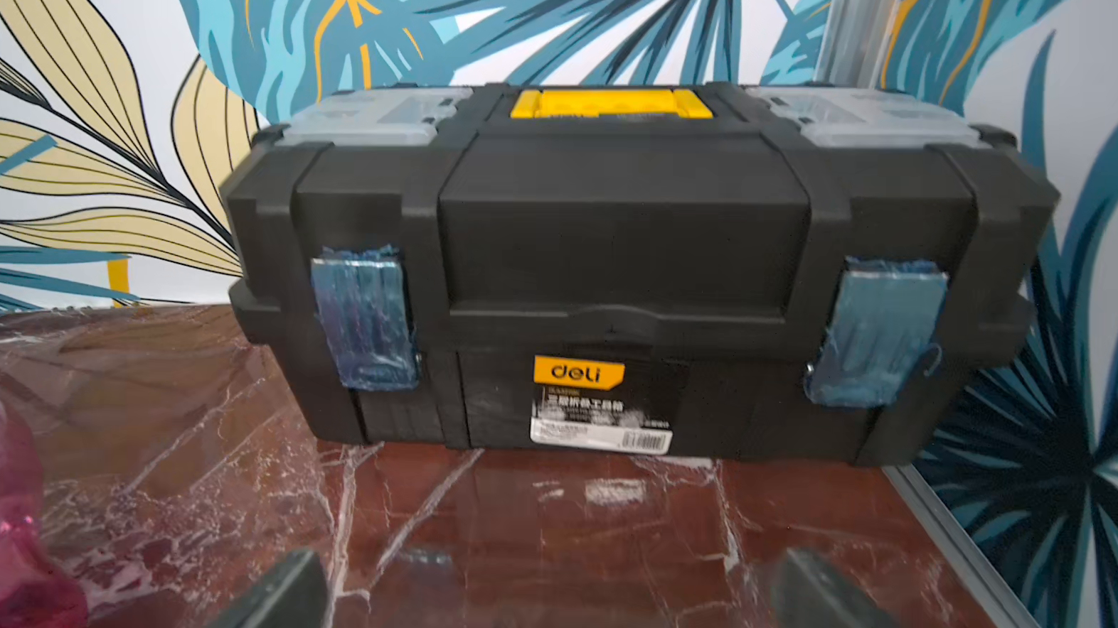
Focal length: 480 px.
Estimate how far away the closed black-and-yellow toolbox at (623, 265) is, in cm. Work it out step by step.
Actual size ~ 38.2 cm
Endpoints: (237, 248), (1026, 284)
Size in pixels = sqrt((1026 - 237)**2 + (284 - 248)**2) = 790 px
Distance from the camera = focal length * actual size / size in pixels = 480 * 38.2 / 790 = 23.2 cm
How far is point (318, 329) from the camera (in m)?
0.254
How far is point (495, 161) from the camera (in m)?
0.229
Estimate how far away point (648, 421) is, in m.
0.285
